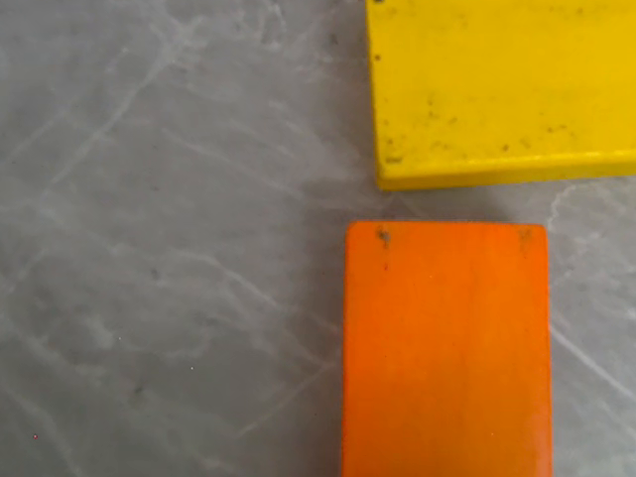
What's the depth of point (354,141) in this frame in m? 0.109
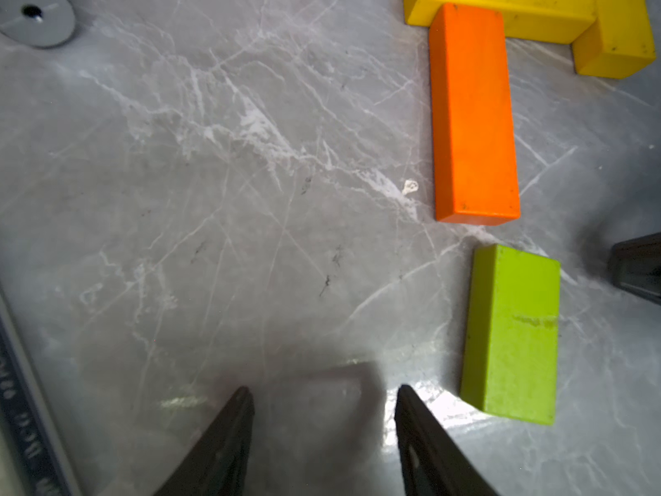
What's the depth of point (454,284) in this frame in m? 0.118
